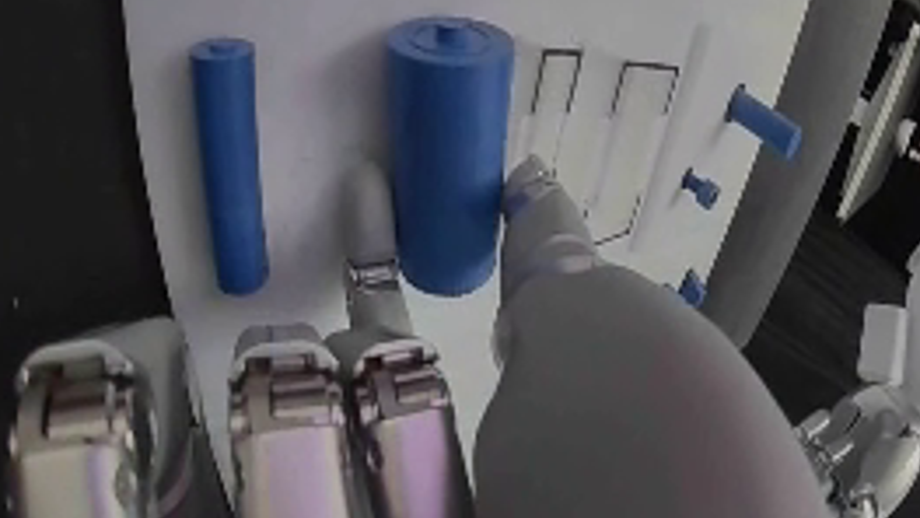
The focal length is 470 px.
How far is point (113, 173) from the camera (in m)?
0.091
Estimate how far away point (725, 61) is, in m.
0.234
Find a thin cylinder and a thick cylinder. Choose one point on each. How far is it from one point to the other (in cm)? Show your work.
Thin cylinder: at (225, 166), depth ≈ 9.4 cm
Thick cylinder: at (449, 152), depth ≈ 11.6 cm
Difference across the image ≈ 4.9 cm
Depth difference = 11.6 - 9.4 = 2.2 cm
Straight-line distance = √(difference across the image² + depth difference²) = √(4.9² + 2.2²) = 5.4 cm
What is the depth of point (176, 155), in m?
0.098
